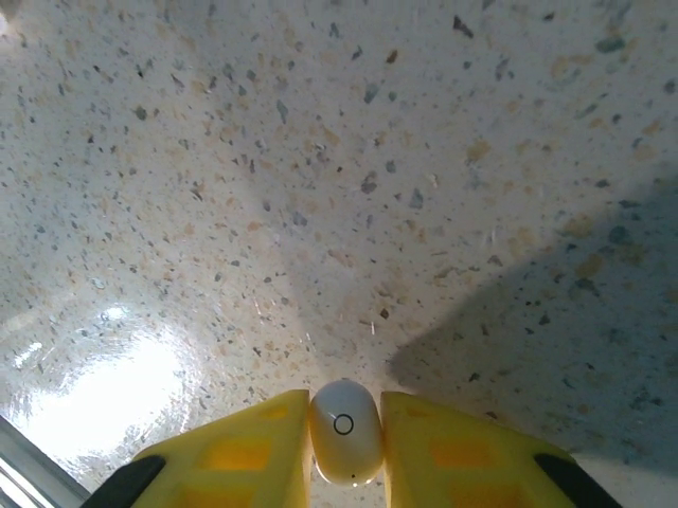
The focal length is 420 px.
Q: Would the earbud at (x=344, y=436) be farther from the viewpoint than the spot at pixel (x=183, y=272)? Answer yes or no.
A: No.
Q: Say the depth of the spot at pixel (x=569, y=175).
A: 6.4 centimeters.
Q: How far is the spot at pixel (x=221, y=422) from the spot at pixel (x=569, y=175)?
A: 7.2 centimeters.
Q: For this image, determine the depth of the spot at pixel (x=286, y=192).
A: 9.0 centimeters.
